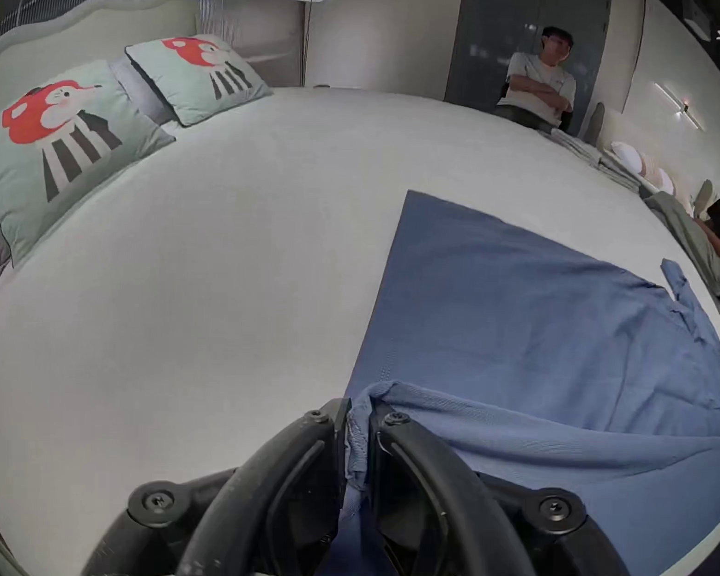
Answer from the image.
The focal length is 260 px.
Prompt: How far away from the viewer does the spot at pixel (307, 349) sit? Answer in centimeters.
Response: 14.9

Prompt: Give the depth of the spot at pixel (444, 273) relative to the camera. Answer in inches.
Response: 7.5

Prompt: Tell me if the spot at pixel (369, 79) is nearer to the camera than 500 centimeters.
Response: Yes

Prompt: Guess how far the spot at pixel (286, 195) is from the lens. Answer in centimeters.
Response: 25.8

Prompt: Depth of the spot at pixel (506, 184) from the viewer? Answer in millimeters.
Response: 328

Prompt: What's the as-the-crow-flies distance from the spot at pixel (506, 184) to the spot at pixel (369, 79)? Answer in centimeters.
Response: 241.7

